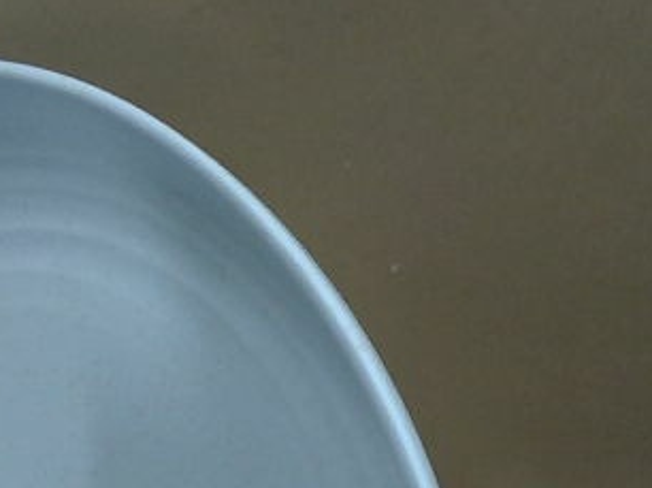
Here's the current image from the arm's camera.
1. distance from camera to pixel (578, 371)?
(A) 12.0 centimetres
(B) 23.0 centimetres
(B)
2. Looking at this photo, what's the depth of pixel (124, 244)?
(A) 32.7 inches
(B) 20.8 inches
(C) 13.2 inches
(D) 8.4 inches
(D)
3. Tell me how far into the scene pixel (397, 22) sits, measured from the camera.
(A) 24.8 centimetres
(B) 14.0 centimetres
(A)
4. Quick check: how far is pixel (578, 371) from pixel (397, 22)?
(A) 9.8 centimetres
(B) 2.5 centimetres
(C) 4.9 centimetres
(A)
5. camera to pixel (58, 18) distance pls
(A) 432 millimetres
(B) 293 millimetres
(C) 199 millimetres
(B)
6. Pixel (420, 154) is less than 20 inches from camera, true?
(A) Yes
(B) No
(A)
